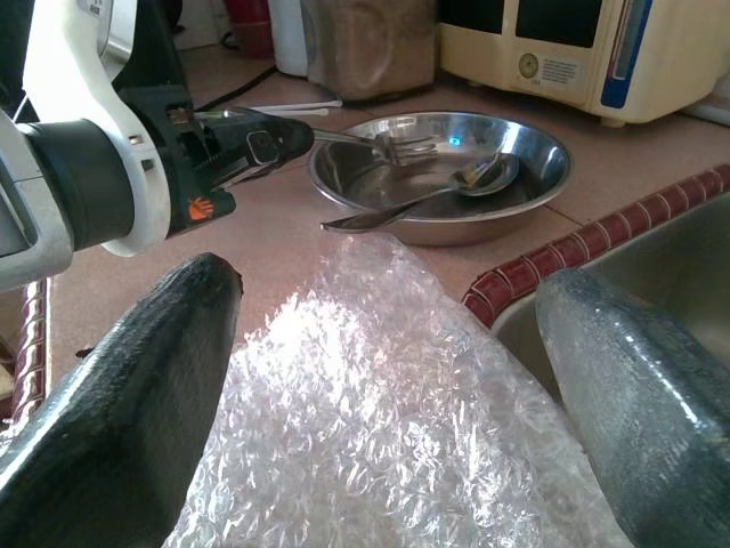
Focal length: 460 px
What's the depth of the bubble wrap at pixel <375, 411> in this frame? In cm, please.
14.2 cm.
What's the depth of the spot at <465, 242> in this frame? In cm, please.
25.3 cm.
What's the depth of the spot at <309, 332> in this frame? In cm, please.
17.2 cm.
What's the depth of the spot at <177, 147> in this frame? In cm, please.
17.7 cm.
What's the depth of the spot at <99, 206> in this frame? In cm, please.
16.2 cm.
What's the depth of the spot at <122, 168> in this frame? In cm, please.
16.6 cm.
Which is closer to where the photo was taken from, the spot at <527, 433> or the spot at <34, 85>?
The spot at <527, 433>.
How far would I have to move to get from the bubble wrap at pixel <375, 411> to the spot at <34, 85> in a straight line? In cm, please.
18.7 cm.
